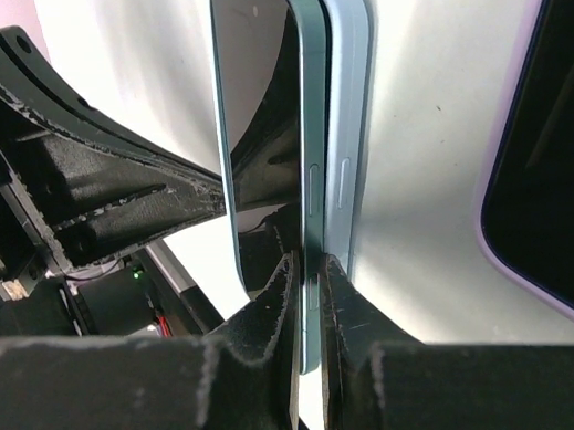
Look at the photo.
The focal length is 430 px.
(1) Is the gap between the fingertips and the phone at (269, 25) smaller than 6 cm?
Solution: No.
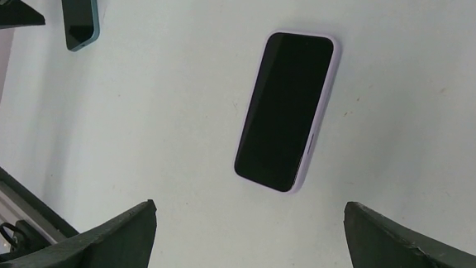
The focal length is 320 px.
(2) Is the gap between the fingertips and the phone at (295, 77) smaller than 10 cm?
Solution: No.
